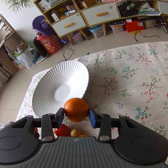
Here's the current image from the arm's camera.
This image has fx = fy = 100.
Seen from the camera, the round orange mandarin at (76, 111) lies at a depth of 127 mm.
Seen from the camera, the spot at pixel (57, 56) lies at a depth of 1207 mm.
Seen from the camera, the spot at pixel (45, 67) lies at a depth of 1184 mm.
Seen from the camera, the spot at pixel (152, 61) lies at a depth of 231 mm.
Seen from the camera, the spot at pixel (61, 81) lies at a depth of 323 mm.
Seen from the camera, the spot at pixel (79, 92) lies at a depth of 241 mm.
